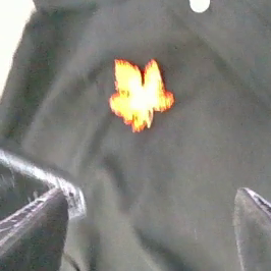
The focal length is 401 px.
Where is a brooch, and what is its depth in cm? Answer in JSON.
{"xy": [142, 94], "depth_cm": 26.7}
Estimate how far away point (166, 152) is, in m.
0.261
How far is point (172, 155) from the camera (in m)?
0.258
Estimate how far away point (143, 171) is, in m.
0.269
